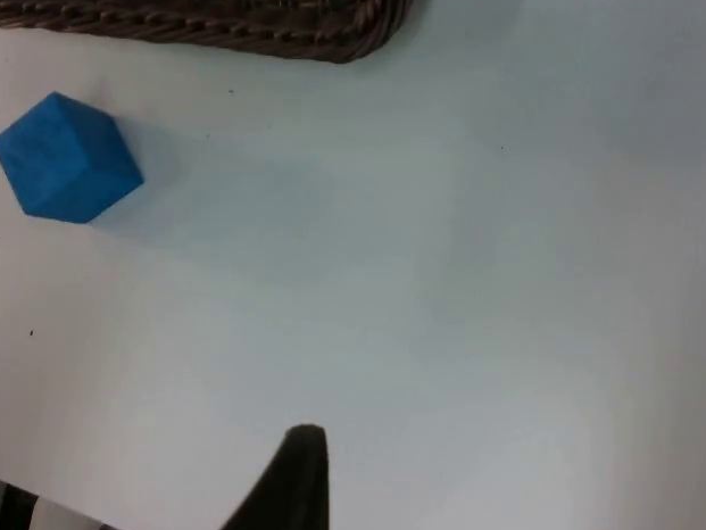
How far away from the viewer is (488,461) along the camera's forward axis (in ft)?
1.161

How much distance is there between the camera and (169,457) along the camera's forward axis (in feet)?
1.326

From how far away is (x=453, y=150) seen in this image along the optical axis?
0.368m

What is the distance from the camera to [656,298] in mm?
336

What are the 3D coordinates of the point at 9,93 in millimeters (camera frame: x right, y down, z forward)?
(-219, -109, 450)

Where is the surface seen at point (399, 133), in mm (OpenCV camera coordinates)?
(25, -71, 377)

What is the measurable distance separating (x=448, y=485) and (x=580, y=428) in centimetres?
7.3

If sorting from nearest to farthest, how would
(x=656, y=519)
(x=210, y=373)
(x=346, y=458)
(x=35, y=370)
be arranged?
(x=656, y=519) < (x=346, y=458) < (x=210, y=373) < (x=35, y=370)

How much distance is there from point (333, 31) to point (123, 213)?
17.7 cm

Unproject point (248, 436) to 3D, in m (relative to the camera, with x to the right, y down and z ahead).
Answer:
(-0.059, 0.097, 0.391)

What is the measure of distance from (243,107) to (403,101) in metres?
0.094

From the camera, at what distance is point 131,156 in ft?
1.380

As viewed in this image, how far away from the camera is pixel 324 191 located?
0.387m

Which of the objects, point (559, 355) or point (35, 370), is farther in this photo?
point (35, 370)

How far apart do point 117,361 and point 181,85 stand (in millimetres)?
169

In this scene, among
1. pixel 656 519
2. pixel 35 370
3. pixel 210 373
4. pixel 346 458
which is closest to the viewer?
pixel 656 519

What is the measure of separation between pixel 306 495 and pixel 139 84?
38.3 cm

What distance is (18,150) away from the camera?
0.384 meters

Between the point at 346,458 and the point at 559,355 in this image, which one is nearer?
the point at 559,355

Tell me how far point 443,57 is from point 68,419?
30.6 centimetres

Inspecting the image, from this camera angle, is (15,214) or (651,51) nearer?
(651,51)

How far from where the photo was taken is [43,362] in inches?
16.98

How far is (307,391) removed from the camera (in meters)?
0.383
